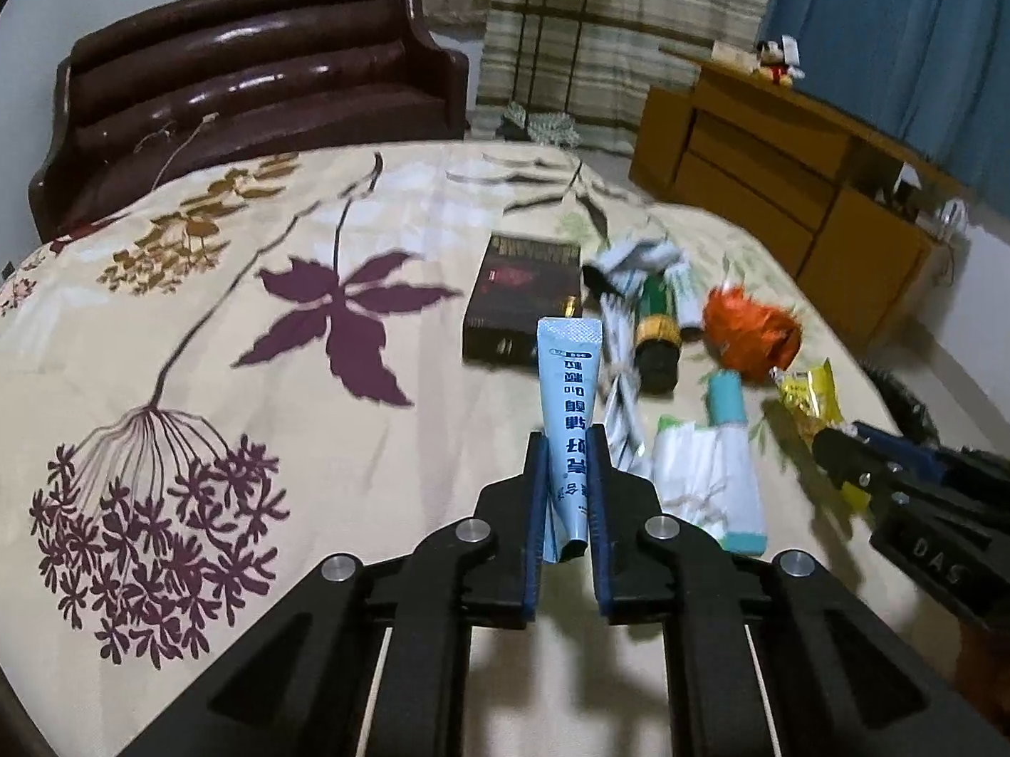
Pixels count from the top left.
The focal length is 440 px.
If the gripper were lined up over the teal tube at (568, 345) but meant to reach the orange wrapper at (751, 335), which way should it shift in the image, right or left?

Right.

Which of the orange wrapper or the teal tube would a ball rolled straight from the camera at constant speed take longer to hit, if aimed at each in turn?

The orange wrapper.

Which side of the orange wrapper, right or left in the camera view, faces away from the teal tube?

Right.

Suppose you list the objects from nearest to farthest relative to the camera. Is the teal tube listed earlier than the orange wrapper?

Yes.

